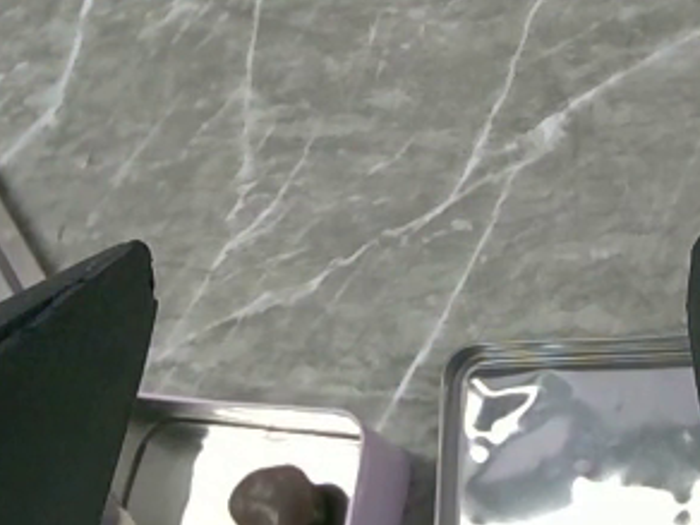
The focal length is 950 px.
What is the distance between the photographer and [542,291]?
1.191 ft

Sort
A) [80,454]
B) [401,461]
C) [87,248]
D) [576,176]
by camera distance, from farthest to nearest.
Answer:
[87,248] → [576,176] → [401,461] → [80,454]

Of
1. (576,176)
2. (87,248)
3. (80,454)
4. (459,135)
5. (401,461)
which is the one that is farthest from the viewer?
(87,248)

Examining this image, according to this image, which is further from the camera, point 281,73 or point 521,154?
point 281,73

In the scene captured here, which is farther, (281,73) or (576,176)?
(281,73)

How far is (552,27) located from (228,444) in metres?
0.224

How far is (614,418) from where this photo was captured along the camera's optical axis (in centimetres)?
33.5

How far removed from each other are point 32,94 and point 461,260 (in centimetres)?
26.5

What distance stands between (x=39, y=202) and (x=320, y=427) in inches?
8.04

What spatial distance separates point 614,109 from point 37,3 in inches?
13.43

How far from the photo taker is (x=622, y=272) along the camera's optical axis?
0.354m

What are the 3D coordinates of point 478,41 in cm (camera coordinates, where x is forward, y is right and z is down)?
(42.1, 5.9, -10.1)

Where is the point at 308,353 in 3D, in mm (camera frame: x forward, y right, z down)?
(390, -16, 36)

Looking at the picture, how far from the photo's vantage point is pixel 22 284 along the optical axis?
1.463ft

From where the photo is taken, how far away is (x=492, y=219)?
0.383 metres

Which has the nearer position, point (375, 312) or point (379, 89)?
point (375, 312)

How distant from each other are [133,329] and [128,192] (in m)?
0.325

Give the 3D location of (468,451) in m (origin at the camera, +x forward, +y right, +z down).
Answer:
(0.351, 0.044, 0.068)

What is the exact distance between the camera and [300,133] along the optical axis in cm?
43.7

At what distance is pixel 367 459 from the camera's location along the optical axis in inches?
12.33

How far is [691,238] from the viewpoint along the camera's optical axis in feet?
1.144

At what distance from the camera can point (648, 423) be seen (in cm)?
33.0

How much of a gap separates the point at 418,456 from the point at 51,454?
25.0 centimetres
